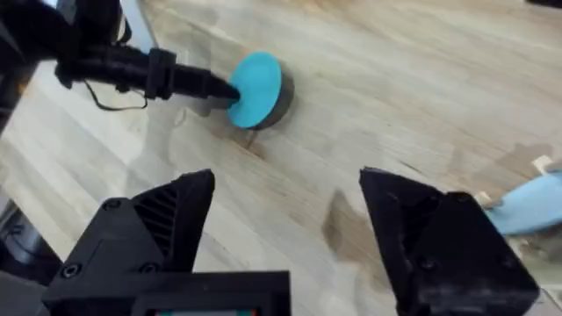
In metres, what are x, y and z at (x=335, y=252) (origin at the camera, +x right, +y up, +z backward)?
(0.064, -0.125, -0.404)

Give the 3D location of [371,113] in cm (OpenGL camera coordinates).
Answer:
(11.2, 5.2, -41.8)

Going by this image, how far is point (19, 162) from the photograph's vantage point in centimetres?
69.5

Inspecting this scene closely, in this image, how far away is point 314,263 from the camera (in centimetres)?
41.2

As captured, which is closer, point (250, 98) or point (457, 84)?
point (457, 84)

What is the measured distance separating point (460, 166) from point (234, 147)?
305mm

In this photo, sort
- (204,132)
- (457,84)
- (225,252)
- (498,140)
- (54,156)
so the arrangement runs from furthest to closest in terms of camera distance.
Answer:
(54,156)
(204,132)
(225,252)
(457,84)
(498,140)

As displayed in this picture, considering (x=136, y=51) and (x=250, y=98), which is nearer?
(x=136, y=51)

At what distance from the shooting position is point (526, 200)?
0.296 meters

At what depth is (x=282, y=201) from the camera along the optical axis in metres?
0.444

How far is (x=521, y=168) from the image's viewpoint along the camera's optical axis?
0.345 meters

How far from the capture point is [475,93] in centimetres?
37.5

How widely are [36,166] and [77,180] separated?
0.453 feet

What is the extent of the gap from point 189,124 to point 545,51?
48.5 cm

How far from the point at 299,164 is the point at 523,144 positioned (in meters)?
0.258

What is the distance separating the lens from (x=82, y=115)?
0.642 metres

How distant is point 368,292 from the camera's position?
382mm

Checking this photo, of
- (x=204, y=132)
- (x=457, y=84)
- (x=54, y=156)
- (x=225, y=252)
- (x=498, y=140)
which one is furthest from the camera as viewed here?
(x=54, y=156)

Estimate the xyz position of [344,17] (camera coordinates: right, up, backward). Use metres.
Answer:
(0.085, 0.193, -0.456)

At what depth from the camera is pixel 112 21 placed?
39.9 cm

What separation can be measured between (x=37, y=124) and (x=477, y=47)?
0.828 m

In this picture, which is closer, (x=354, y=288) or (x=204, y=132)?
(x=354, y=288)

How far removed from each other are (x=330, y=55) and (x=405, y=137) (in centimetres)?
15.6
